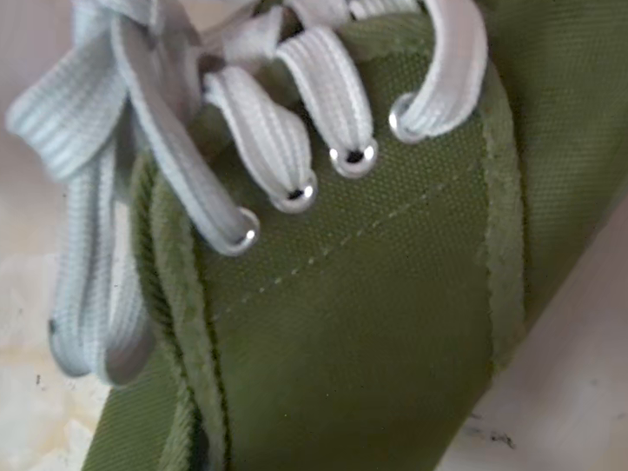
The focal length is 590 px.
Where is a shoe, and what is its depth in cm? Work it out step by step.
Pixel: (298, 305)
Edge pixels: (46, 76), (547, 302)
Span in pixels = √((547 - 46)² + (302 - 76)²) = 550 px
Real span ≈ 9.8 cm
Depth = focal length × real span / span in pixels = 590 × 9.8 / 550 = 10.5 cm
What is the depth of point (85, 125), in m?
0.097
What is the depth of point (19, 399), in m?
0.214
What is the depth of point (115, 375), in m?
0.108
